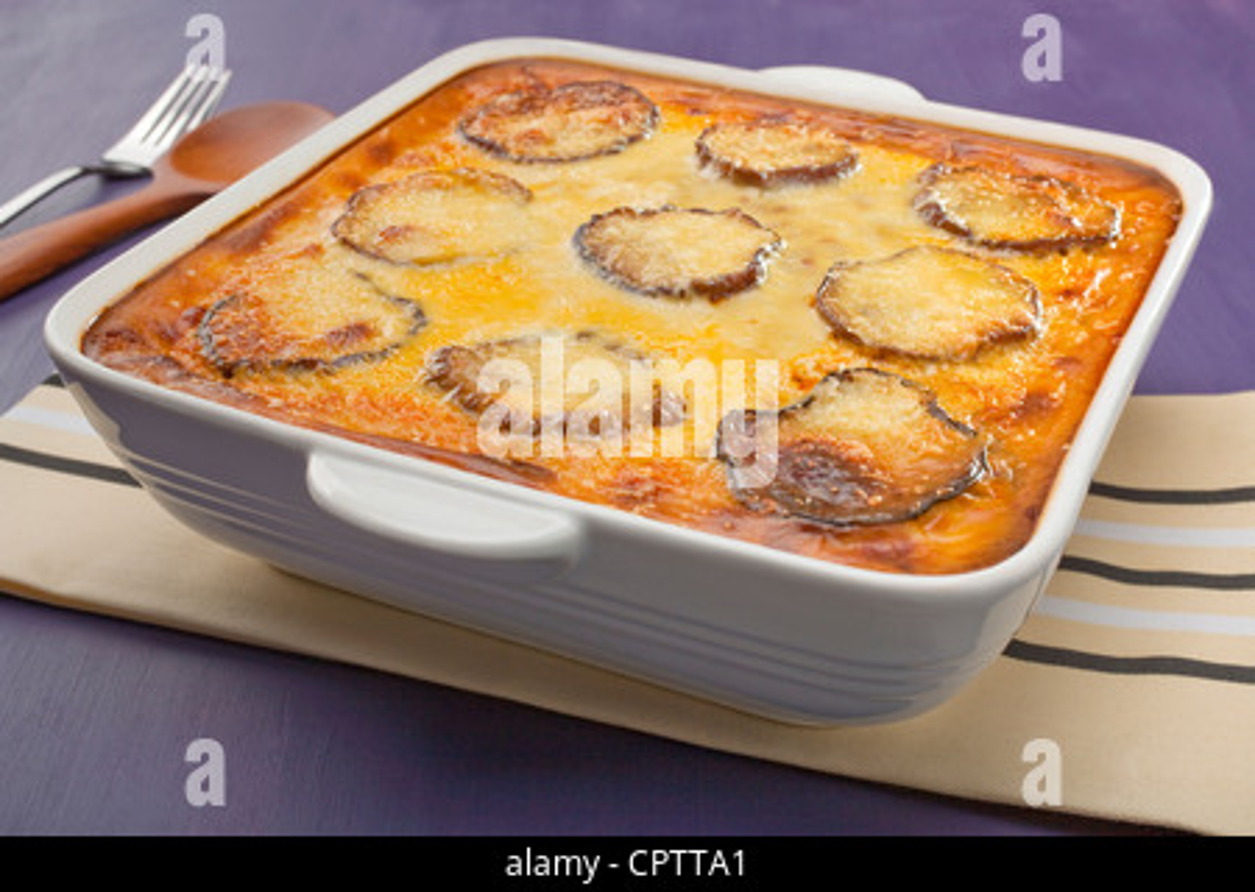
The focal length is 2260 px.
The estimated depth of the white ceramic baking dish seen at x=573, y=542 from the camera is 18.2 inches.
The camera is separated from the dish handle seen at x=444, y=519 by 18.5 inches.
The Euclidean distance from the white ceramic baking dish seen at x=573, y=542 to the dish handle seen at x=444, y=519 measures 1.1 inches.
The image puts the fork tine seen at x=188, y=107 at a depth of 30.8 inches.
